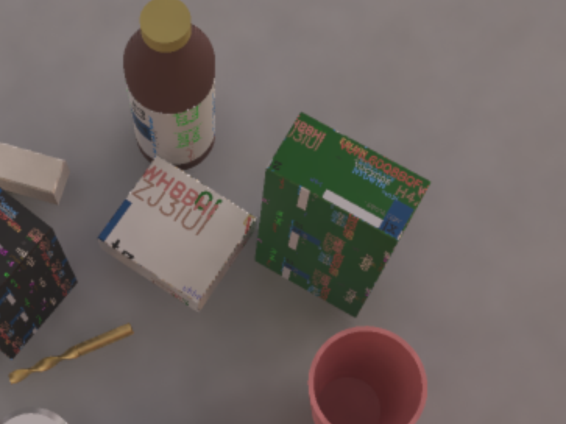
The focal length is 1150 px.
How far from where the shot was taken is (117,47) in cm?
86.3

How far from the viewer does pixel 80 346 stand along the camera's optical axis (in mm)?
785

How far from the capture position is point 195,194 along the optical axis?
2.627 ft

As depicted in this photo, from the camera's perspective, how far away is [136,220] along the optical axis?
0.793 meters

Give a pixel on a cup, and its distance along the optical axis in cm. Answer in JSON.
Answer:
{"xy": [367, 387], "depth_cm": 79.3}

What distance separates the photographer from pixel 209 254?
31.03 inches

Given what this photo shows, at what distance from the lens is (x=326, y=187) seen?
0.631 m

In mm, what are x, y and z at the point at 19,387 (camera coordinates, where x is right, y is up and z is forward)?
(-181, -121, 783)

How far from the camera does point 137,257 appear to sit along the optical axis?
2.575 feet

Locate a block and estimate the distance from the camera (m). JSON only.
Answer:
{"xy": [13, 167], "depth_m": 0.802}

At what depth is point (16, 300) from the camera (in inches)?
27.87
